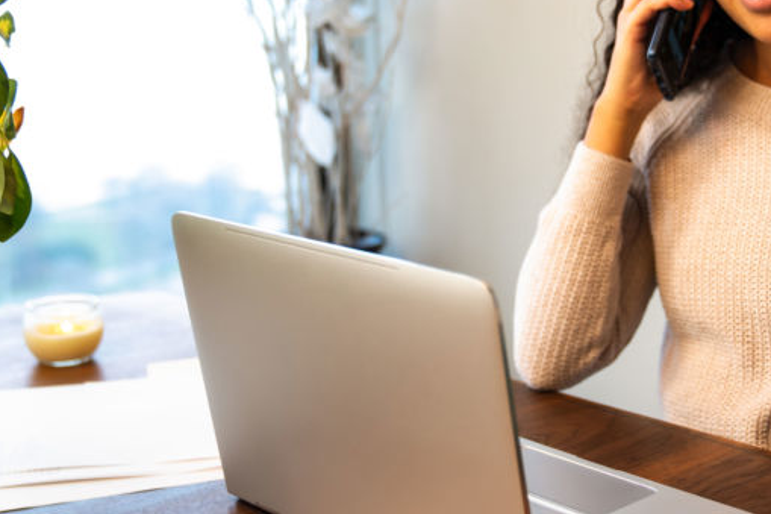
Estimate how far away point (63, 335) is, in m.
1.380
